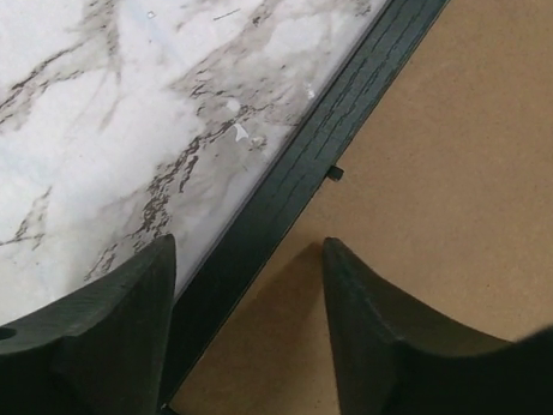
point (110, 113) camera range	152 mm
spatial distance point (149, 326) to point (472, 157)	119 mm
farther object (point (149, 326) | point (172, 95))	point (172, 95)
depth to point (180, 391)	150 mm
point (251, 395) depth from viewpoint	153 mm
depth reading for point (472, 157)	162 mm
